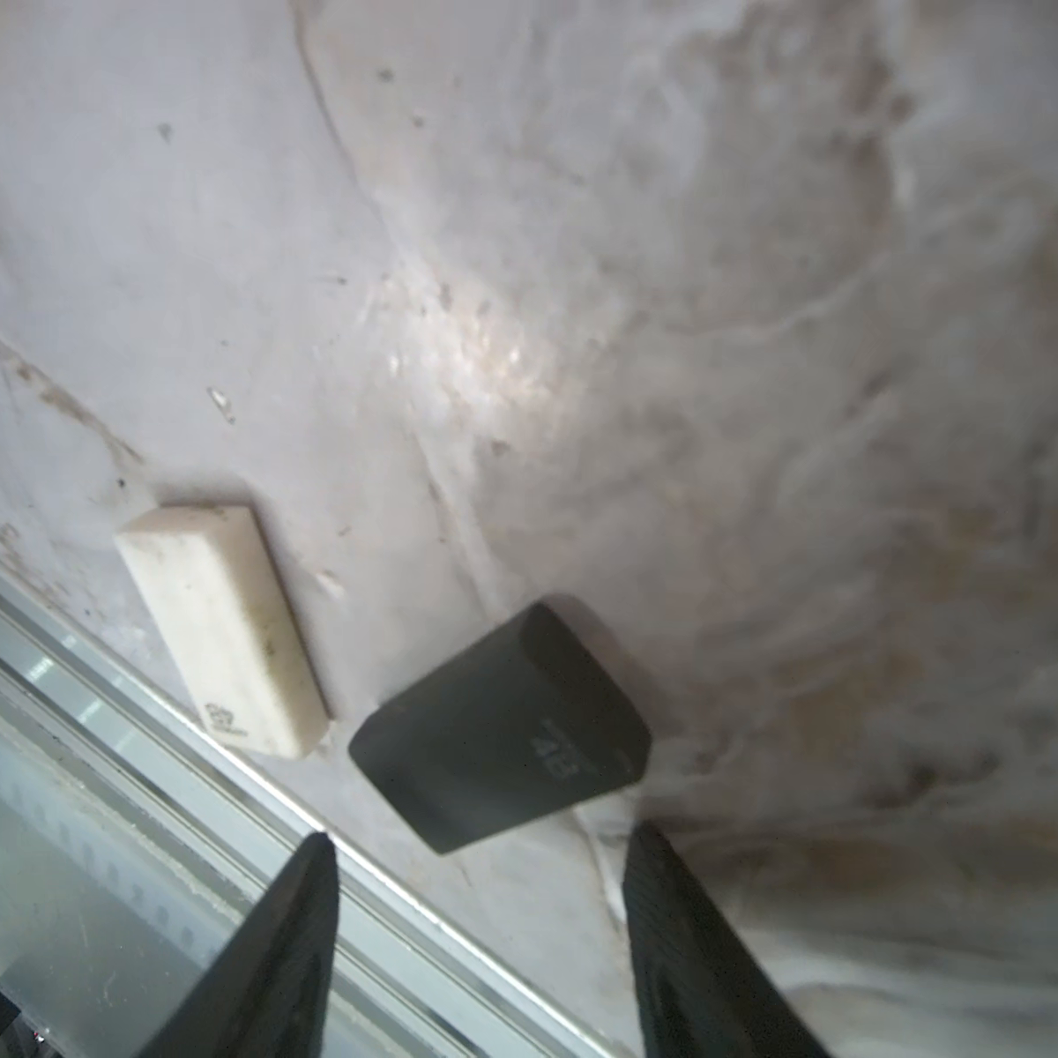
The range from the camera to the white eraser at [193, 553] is 9.4 centimeters.
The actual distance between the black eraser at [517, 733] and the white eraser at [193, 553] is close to 5.6 centimeters.
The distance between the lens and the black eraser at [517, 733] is 8.2 centimeters.
